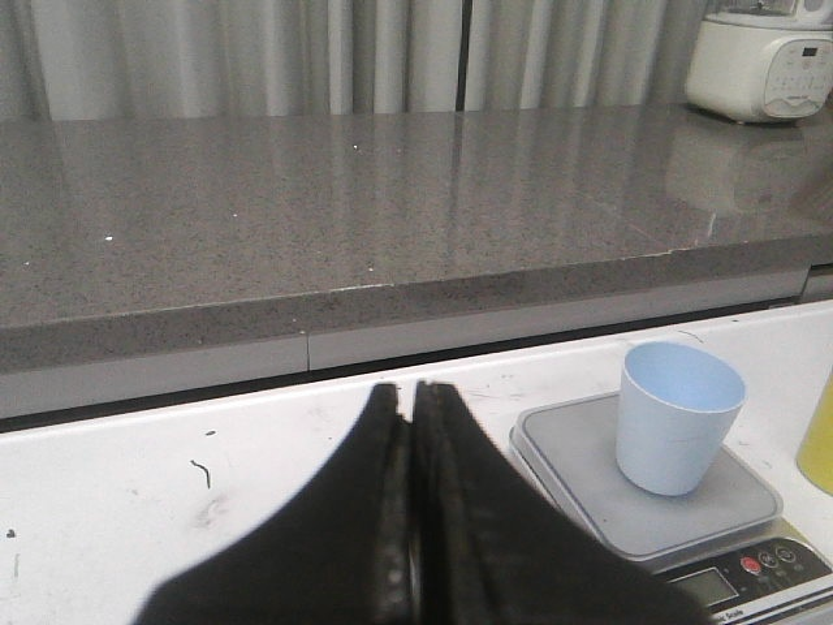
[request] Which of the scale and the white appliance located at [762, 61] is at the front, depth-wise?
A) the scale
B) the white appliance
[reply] A
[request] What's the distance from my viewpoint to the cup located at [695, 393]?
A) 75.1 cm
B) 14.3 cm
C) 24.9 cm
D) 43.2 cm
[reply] D
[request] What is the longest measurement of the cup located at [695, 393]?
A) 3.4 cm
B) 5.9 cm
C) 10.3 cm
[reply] C
